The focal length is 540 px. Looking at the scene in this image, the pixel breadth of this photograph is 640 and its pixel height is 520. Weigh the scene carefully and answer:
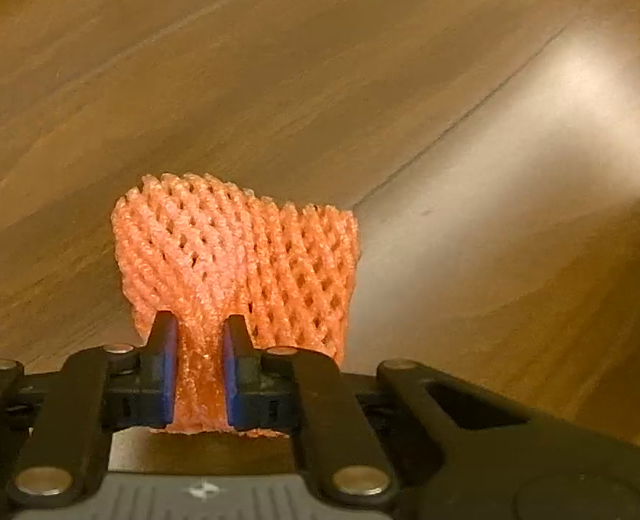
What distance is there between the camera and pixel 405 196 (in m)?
0.25

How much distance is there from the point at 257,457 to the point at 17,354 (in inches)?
4.12

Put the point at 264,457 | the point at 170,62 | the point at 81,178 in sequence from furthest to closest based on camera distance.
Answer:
the point at 170,62 > the point at 81,178 > the point at 264,457

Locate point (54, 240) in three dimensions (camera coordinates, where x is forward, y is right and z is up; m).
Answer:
(0.214, -0.113, 0.007)

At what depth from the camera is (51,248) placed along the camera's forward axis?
0.699ft

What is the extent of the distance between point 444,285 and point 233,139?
117 millimetres

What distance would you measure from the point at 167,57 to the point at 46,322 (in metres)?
0.15

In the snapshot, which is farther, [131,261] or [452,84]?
[452,84]

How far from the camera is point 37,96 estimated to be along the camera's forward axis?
240 mm

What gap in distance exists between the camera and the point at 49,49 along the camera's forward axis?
252mm

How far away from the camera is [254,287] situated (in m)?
0.16

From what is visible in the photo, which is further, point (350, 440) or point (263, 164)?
point (263, 164)

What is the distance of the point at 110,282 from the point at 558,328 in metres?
0.20

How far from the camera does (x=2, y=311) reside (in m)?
0.20

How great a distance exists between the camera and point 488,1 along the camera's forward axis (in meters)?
0.31

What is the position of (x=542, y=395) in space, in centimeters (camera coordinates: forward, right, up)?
(22.3, 10.1, -6.1)

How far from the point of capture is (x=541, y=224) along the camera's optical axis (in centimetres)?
25.5

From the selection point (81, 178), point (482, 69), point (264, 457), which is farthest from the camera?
point (482, 69)

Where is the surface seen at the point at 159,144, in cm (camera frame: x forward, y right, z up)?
(23.9, -7.4, 5.3)

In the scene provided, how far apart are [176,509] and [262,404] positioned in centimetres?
4.3

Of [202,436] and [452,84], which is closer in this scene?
[202,436]

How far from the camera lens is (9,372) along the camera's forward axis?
83 mm

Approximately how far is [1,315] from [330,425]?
0.18 meters
